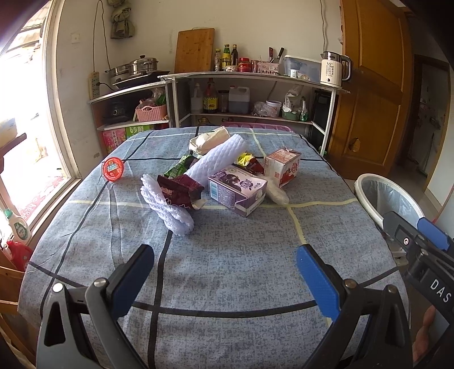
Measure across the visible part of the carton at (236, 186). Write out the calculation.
True span ≈ 6.1 cm
Endpoints: (227, 207), (243, 170)
Span in the image = √((243 - 227)² + (207 - 170)²) = 40 px
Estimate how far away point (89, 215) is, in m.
0.223
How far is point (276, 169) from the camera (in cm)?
26.6
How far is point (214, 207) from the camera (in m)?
0.254
